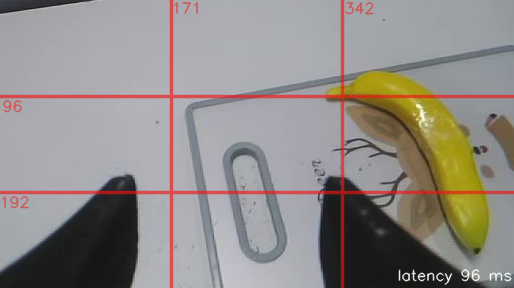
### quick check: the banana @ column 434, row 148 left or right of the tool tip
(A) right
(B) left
A

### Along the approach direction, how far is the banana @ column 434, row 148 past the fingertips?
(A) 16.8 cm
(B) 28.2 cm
B

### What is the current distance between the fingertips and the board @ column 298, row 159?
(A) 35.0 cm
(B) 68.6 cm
A

